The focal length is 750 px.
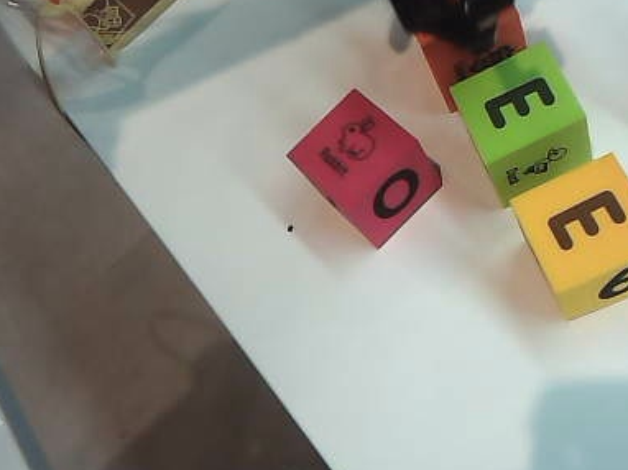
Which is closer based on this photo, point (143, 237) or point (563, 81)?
point (563, 81)

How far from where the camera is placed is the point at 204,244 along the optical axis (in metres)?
0.451

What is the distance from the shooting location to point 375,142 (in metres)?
0.370

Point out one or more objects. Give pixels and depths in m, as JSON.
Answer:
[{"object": "lime-green block", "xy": [523, 119], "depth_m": 0.341}]

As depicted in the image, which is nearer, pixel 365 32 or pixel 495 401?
pixel 495 401

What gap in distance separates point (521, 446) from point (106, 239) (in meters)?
1.256

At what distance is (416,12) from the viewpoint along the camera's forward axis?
0.309m

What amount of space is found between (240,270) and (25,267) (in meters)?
1.226

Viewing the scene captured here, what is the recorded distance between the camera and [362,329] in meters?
0.389

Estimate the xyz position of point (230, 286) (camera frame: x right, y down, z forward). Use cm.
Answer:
(-4.7, 2.9, 43.2)

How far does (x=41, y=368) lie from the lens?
1.431 metres

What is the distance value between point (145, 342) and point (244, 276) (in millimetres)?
977

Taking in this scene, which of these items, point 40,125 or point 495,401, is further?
point 40,125

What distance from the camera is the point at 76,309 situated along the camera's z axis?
144.9 centimetres

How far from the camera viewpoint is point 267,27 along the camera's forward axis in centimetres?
49.9

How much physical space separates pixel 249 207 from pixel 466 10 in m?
0.189

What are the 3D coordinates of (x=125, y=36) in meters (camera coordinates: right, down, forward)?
(-0.129, -0.137, 0.537)

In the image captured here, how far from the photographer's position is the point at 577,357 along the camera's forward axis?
1.112ft
